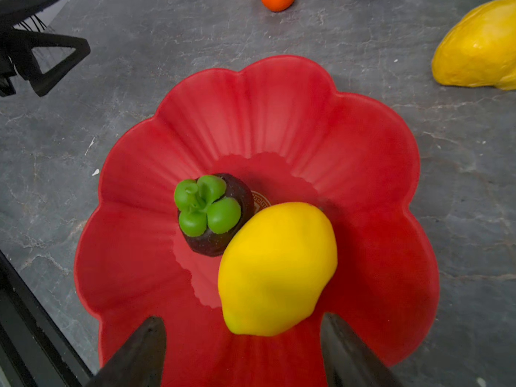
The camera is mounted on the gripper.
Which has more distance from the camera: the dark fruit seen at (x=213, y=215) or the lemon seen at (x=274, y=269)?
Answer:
the dark fruit
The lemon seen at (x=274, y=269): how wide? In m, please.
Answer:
approx. 0.070 m
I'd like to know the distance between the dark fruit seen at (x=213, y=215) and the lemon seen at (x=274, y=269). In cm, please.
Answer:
approx. 5.0 cm
